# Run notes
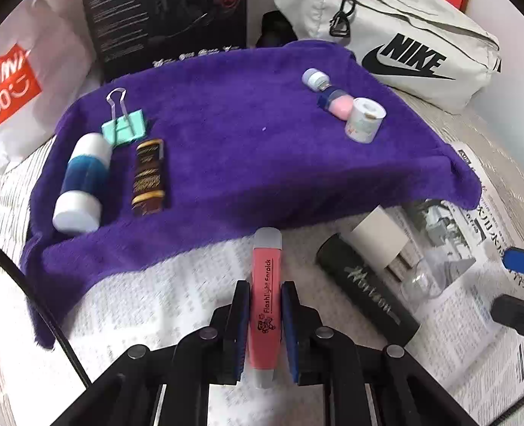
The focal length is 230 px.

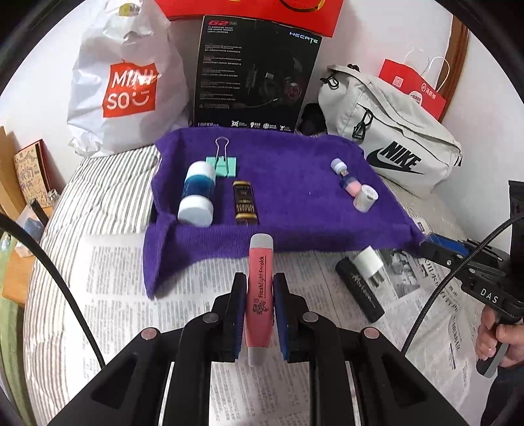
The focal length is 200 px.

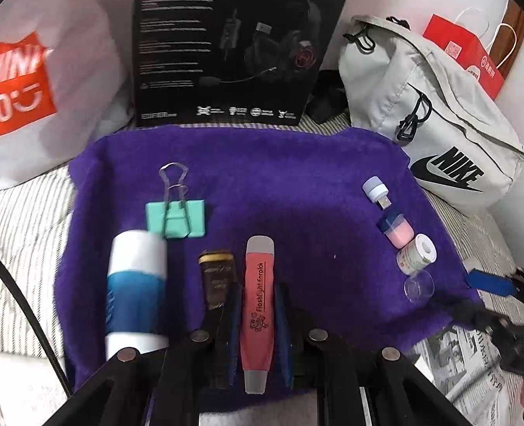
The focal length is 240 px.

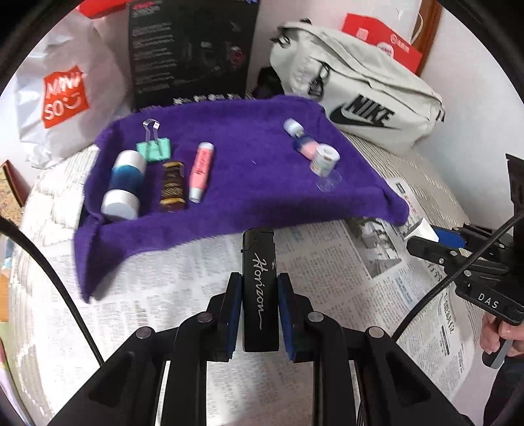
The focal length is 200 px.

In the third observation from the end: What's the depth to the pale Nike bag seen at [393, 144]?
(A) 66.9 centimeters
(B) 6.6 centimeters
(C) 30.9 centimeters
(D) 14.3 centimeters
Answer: C
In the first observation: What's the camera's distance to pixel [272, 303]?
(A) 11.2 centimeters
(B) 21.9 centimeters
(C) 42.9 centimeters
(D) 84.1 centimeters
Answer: A
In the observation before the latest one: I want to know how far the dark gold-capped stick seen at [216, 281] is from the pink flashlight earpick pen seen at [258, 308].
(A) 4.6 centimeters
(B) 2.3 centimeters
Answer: A
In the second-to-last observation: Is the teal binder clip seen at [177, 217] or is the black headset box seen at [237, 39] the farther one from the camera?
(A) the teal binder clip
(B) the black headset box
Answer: B
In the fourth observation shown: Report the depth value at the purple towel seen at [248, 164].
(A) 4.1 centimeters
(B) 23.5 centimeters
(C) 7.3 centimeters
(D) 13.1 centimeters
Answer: B
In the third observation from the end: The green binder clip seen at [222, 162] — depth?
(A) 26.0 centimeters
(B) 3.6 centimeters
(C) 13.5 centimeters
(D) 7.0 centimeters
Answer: A
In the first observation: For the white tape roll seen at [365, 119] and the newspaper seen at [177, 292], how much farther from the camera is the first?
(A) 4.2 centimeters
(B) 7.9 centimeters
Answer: A
